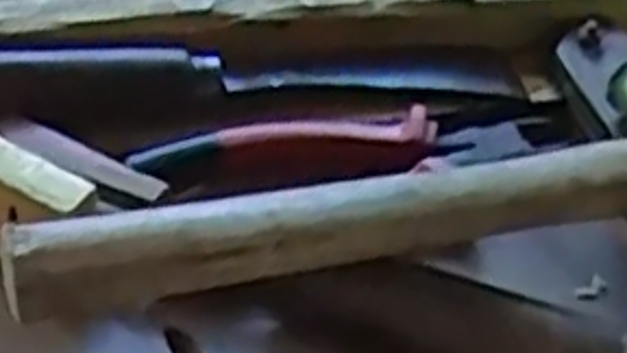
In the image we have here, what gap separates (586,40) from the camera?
570mm

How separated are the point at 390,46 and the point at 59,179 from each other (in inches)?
7.60

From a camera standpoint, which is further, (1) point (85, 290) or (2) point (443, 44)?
(2) point (443, 44)

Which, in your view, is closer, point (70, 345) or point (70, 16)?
point (70, 345)

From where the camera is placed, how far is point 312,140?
0.516 meters

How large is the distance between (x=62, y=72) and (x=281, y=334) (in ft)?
0.496

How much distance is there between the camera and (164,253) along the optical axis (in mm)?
410

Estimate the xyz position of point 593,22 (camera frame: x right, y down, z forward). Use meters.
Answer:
(0.126, -0.070, 0.570)

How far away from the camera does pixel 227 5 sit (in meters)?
0.552

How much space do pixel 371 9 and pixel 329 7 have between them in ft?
0.064

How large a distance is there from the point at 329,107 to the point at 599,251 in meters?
0.127

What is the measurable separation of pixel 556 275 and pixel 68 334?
0.188m

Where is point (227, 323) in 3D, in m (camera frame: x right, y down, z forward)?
(-0.032, 0.054, 0.456)

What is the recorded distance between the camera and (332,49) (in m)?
0.567

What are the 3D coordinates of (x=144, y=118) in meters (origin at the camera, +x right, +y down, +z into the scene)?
(-0.072, -0.025, 0.525)

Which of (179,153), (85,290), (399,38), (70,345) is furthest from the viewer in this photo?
(399,38)

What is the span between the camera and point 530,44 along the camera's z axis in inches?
22.89

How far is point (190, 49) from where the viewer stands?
21.05 inches

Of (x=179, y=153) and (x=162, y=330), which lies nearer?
(x=162, y=330)

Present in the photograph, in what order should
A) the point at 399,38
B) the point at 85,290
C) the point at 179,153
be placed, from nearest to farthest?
the point at 85,290
the point at 179,153
the point at 399,38

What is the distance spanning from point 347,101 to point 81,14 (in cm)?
12.3

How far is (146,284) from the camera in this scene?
1.344ft

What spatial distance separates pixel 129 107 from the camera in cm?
52.6
